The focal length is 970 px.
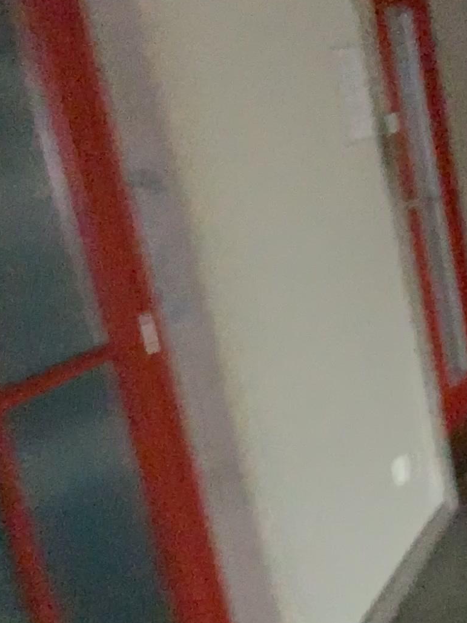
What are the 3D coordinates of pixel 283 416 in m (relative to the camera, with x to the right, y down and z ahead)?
(0.13, 0.28, 2.56)

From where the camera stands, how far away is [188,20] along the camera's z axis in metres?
2.36

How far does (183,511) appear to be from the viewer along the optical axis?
2185 millimetres

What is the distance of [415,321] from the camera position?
357 cm

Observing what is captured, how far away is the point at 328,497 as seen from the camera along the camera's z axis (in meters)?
2.74

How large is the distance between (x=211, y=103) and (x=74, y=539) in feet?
3.64

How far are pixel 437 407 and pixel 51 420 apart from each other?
248 cm

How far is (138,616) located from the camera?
2.03 m

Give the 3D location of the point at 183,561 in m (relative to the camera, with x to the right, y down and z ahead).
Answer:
(-0.11, 0.56, 2.15)

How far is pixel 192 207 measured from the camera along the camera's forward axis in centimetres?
226

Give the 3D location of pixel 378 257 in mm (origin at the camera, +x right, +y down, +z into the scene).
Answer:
(496, -185, 3312)

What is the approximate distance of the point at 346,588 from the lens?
277 cm

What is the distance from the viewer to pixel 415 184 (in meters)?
4.65

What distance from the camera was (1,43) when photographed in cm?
210

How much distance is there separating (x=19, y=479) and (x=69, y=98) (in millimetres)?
762

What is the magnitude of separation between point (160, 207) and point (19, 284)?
380 millimetres
